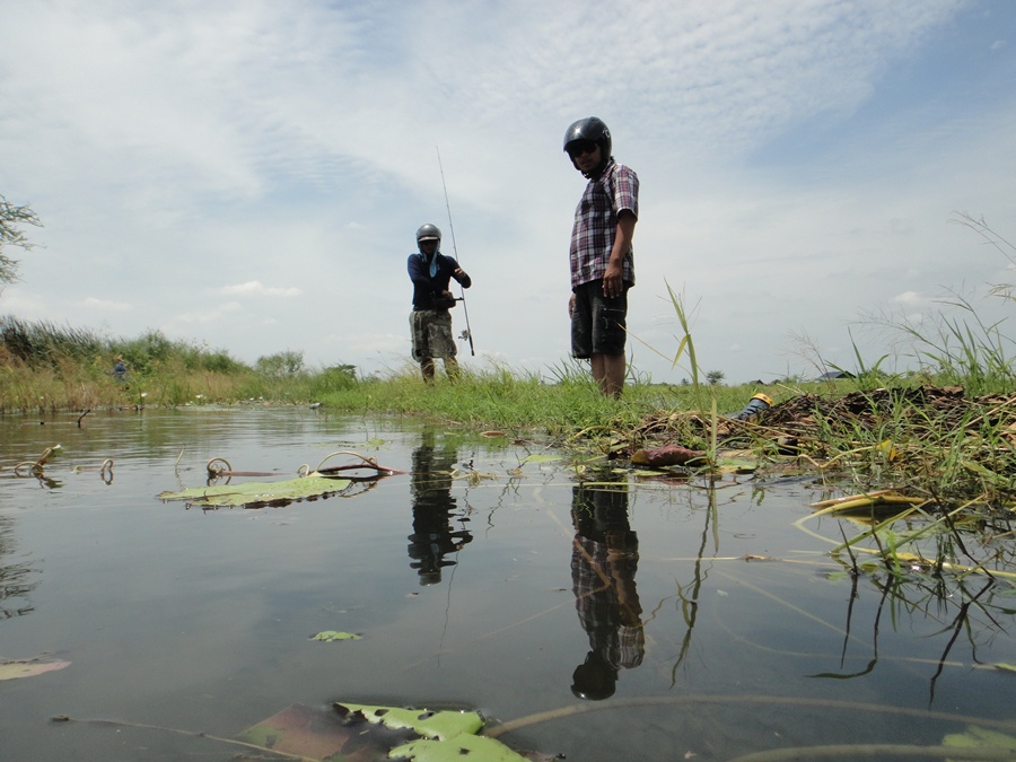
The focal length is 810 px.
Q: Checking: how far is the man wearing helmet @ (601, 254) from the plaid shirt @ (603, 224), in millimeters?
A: 178 mm
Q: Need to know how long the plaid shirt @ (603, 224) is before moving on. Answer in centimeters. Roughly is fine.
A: 70 cm
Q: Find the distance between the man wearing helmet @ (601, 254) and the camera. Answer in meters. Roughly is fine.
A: 4.61 m
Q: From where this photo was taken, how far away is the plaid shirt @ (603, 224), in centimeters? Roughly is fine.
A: 463 cm
